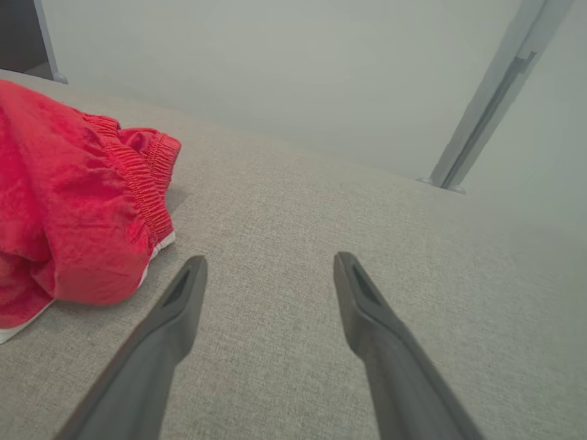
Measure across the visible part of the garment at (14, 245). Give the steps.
Real size ≈ 13.7 cm
Edge pixels: (10, 337), (21, 86)
Size in pixels = sqrt((21 - 10)^2 + (337 - 86)^2) = 251 px
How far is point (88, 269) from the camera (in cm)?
15.7
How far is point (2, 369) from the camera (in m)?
0.16
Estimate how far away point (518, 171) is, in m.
0.62
